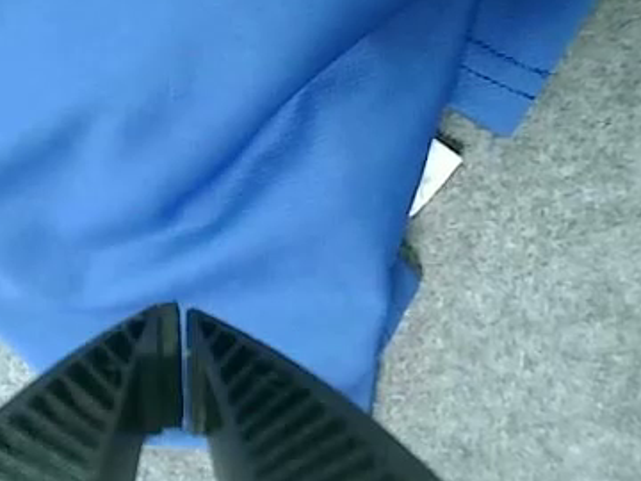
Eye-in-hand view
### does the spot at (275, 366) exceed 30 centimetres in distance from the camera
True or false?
false

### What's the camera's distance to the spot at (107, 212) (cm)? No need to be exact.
Depth: 21 centimetres.

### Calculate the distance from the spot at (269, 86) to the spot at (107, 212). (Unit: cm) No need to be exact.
It's about 6 centimetres.

